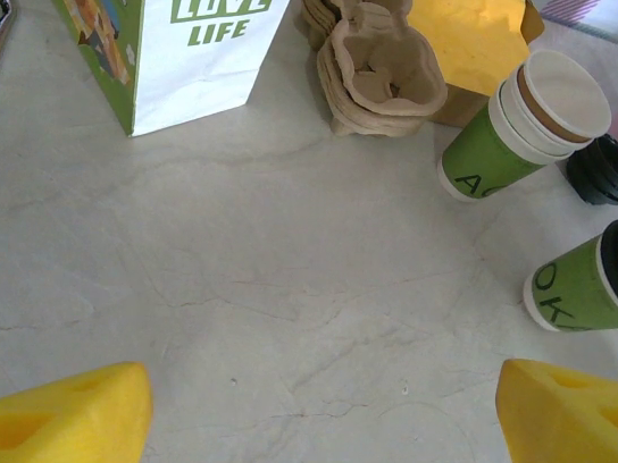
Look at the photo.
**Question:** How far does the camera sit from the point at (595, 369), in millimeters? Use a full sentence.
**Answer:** The point at (595, 369) has a depth from the camera of 434 millimeters.

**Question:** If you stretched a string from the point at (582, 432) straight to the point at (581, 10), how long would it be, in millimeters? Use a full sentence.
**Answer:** The straight-line distance between the point at (582, 432) and the point at (581, 10) is 880 millimeters.

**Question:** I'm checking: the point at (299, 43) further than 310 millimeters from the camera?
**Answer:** yes

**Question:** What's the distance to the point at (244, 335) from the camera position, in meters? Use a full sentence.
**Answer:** In this image, the depth of the point at (244, 335) is roughly 0.327 meters.

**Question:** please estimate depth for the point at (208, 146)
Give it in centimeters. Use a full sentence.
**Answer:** From where the picture was taken, the point at (208, 146) is about 37.8 centimeters away.

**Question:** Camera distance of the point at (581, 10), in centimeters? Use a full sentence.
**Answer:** The camera is separated from the point at (581, 10) by 72.5 centimeters.

